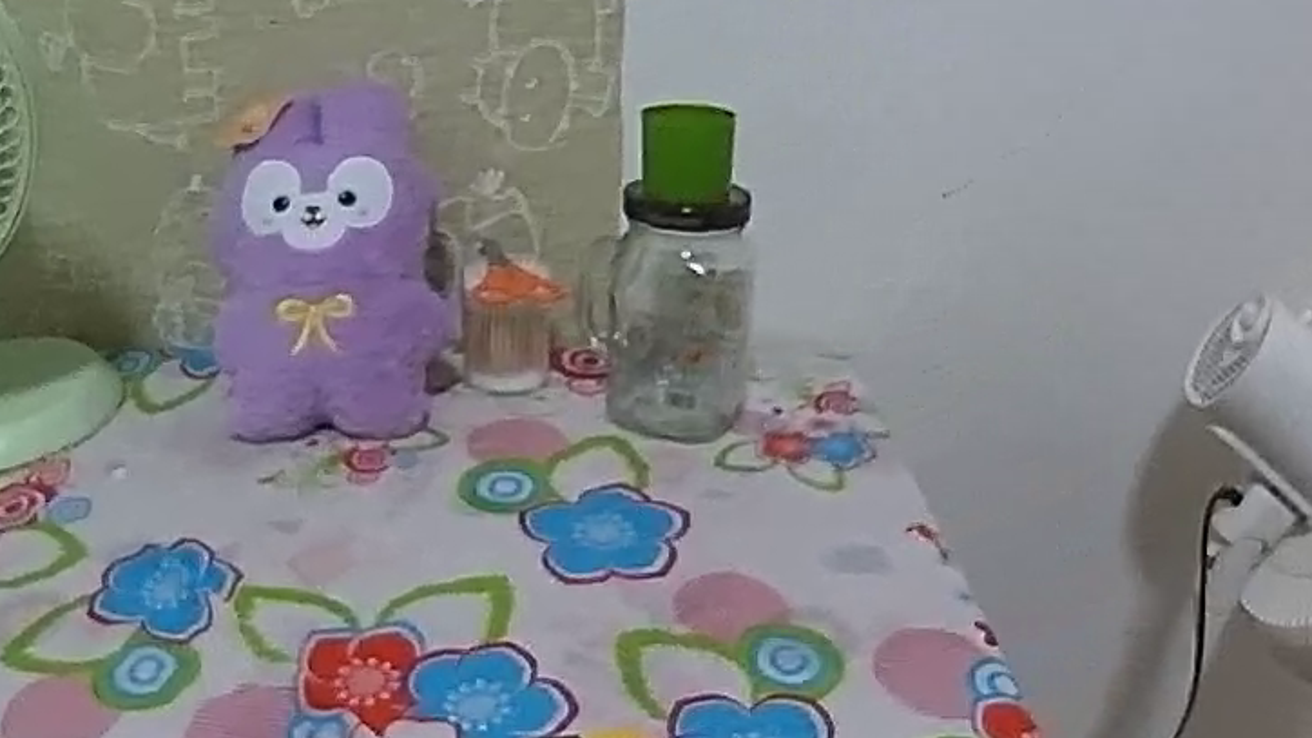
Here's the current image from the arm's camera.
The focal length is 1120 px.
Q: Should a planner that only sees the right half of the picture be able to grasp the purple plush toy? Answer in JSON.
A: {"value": "no"}
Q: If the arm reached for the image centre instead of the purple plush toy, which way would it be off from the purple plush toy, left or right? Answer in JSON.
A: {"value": "right"}
